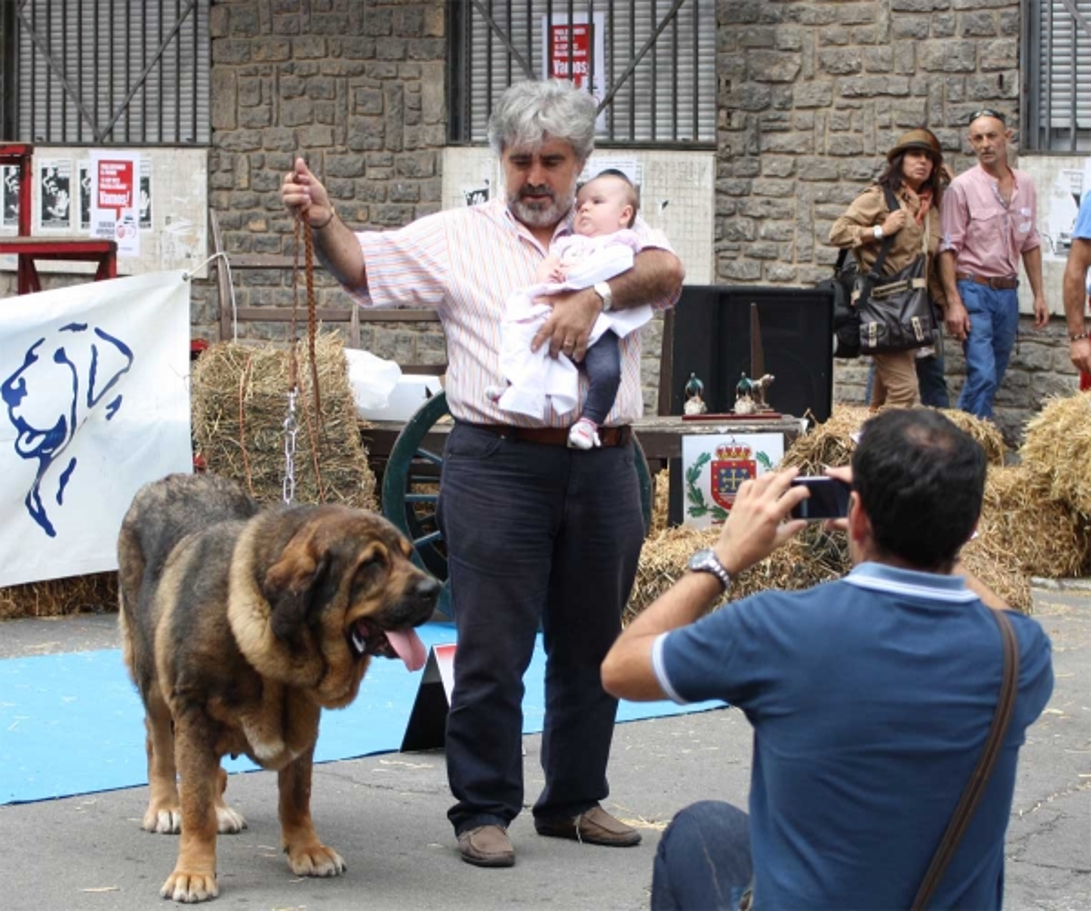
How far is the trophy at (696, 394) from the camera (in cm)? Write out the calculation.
Opposite edges: (692, 372), (692, 416)
Actual span ≈ 21.8 cm
Span in pixels = 416 − 372 = 44 px
Focal length ≈ 1950 px
Distance from the camera = focal length × actual span ÷ span in pixels = 1950 × 21.8 ÷ 44 = 966.1 cm
